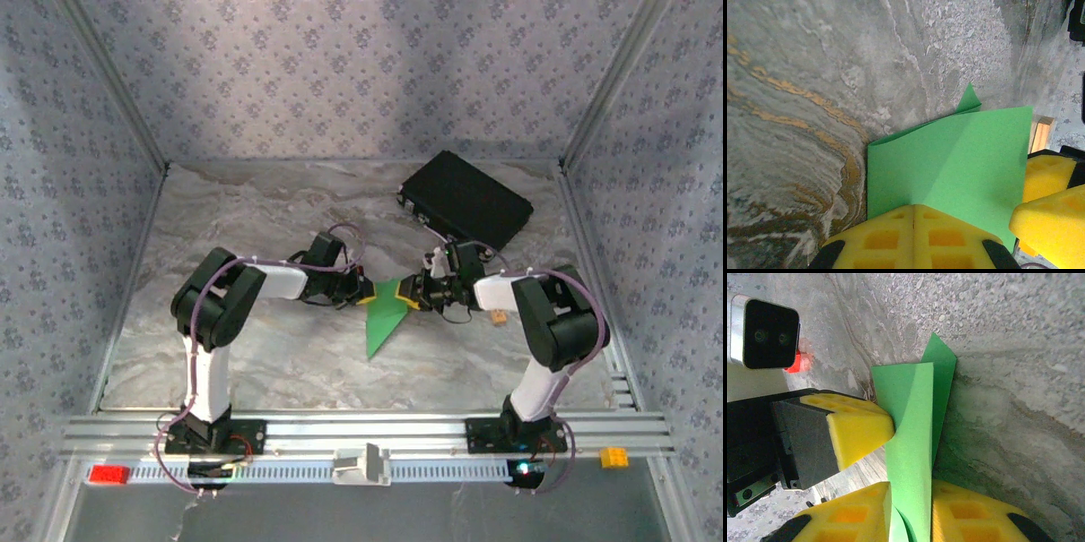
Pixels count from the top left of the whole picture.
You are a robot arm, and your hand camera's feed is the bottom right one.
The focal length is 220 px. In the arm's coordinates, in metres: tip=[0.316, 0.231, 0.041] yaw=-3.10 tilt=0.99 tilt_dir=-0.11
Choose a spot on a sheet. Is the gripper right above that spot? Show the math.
Sheet: pixel (914, 419)
Spot straight below the gripper: (953, 470)
Offset right in the picture ≈ -0.024 m
Offset up in the picture ≈ 0.021 m
Picture right, in the arm's axes = (cos(yaw), sin(yaw)) = (cos(-3.10), sin(-3.10)) = (-0.999, -0.042)
Picture up, in the arm's axes = (-sin(yaw), cos(yaw)) = (0.042, -0.999)
Move = offset right · picture right + offset up · picture up = -0.024 · (-0.999, -0.042) + 0.021 · (0.042, -0.999) = (0.025, -0.020) m
New position = tip + move = (0.316, 0.231) + (0.025, -0.020) = (0.341, 0.211) m
Length of the move = √(0.025² + (-0.020)²) = 0.032 m
Lined up (within 0.02 m)? 0.032 ≥ 0.02, so no
